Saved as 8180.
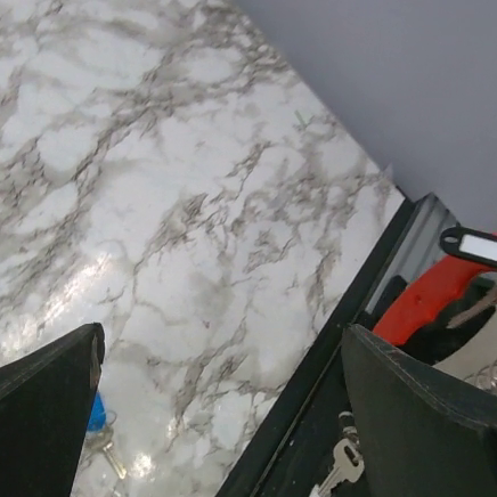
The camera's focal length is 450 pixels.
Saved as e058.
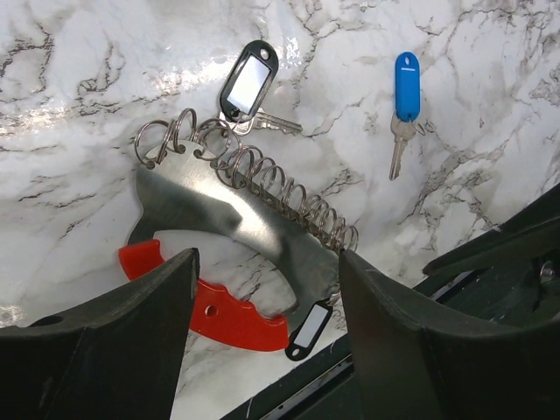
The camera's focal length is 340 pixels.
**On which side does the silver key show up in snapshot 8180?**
left

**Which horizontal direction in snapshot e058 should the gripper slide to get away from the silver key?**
left

